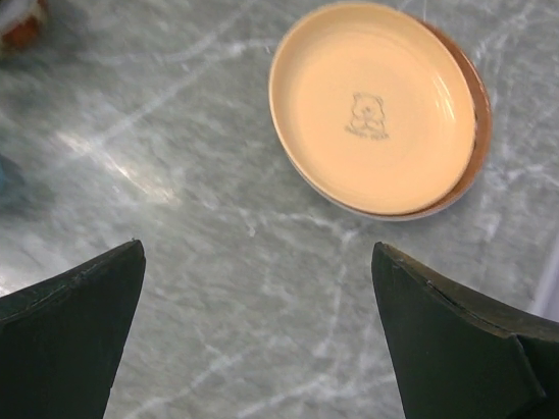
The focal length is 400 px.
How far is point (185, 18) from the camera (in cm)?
40.4
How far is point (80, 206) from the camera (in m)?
0.36
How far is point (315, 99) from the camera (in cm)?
36.9
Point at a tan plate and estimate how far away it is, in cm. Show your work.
Location: (371, 102)
Edges: (322, 8), (422, 208)
Size in pixels = √((422 − 322)² + (208 − 8)²) = 224 px
True size ≈ 19.9 cm
Distance = focal length × true size / size in pixels = 400 × 19.9 / 224 = 35.5 cm
